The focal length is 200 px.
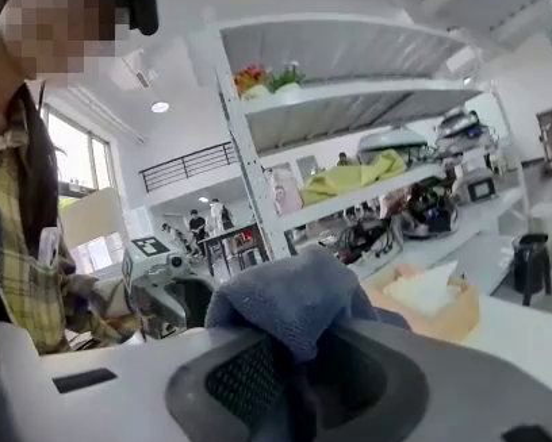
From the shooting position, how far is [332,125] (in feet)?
3.83

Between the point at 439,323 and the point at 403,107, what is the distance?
1364 millimetres

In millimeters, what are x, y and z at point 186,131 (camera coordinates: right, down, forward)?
(-3188, -3068, 6589)

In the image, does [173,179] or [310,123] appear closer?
[310,123]

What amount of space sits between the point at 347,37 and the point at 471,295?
1323mm

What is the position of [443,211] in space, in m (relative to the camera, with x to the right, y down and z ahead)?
(1.065, -0.054, 1.060)

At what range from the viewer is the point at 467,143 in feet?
3.03

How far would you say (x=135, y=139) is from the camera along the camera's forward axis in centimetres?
635.6

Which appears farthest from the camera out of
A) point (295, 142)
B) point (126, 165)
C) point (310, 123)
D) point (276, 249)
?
point (126, 165)

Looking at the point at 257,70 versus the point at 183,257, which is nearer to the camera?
the point at 183,257

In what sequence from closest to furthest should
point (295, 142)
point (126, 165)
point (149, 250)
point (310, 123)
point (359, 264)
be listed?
point (149, 250), point (359, 264), point (310, 123), point (295, 142), point (126, 165)

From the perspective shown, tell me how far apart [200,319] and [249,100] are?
2.278ft

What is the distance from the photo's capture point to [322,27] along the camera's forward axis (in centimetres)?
76.6

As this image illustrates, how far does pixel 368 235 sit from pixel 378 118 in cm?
85.3

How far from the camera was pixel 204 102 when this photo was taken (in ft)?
21.03

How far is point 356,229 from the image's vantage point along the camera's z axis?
3.909 ft

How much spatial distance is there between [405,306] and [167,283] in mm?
387

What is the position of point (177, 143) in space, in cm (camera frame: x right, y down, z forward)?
(-348.0, -265.7, 666.0)

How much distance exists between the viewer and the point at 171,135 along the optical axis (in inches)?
257.82

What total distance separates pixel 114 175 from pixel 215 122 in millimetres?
3728

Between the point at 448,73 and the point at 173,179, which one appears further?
the point at 173,179

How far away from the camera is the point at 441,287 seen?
270 mm

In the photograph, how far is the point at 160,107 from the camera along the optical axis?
5805 millimetres
